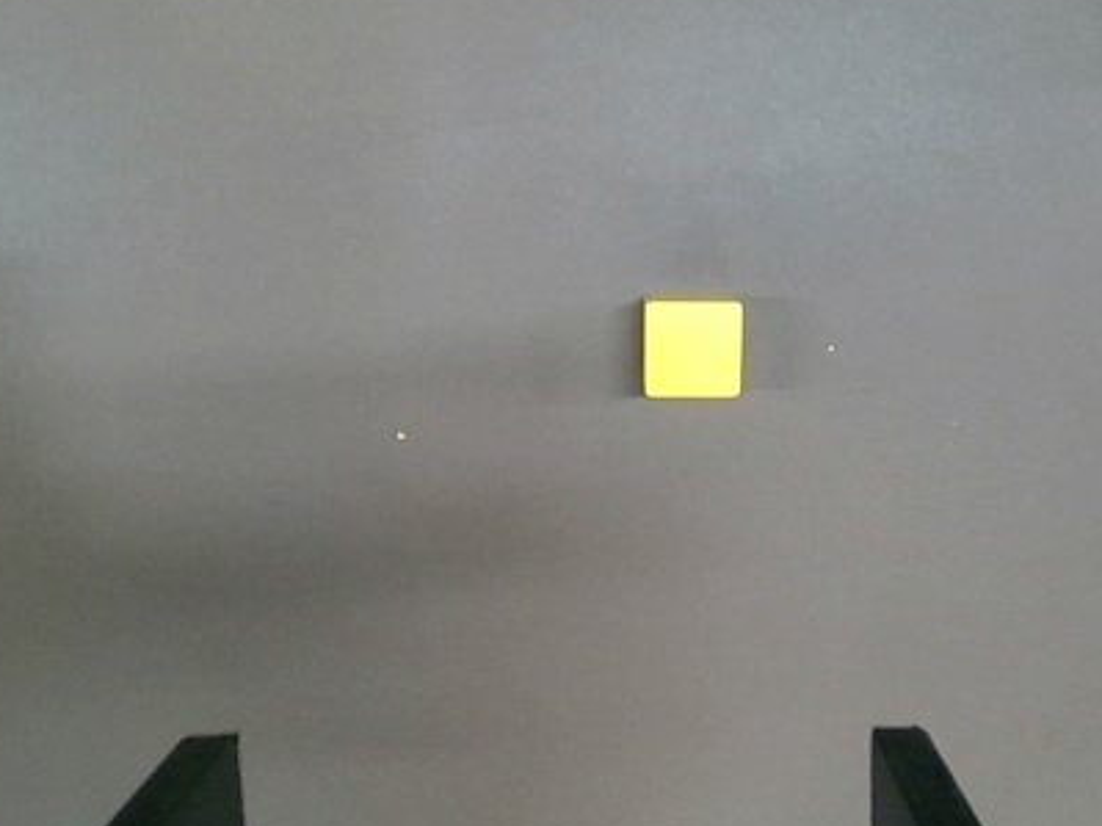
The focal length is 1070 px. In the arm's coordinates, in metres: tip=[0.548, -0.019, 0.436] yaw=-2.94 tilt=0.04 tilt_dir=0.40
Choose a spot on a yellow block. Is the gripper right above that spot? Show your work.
Yellow block: pixel (691, 330)
Where the gripper would land: (628, 371)
Gap right in the picture ≈ 0.035 m
Gap up in the picture ≈ 0.026 m
Picture right, in the arm's axes = (cos(yaw), sin(yaw)) = (cos(-2.94), sin(-2.94)) = (-0.980, -0.200)
Picture up, in the arm's axes = (-sin(yaw), cos(yaw)) = (0.200, -0.980)
Move = gap right × picture right + gap up × picture up = 0.035 × (-0.980, -0.200) + 0.026 × (0.200, -0.980) = (-0.029, -0.032) m
Goal = tip + move = (0.548, -0.019) + (-0.029, -0.032) = (0.519, -0.051) m
Distance to move = √((-0.029)² + (-0.032)²) = 0.043 m
Lined up (within 0.02 m)? 0.043 ≥ 0.02, so no
